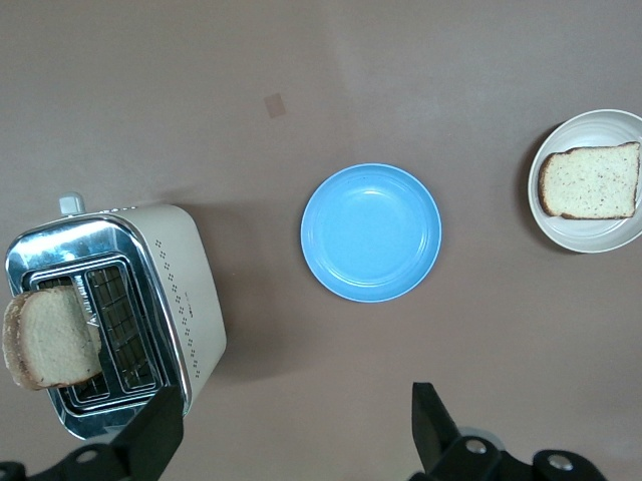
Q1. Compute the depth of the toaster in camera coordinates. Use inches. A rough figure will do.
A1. about 16 inches

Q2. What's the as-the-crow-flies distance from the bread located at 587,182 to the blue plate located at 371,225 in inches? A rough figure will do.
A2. about 12 inches

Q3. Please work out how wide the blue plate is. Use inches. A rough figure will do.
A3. about 8 inches

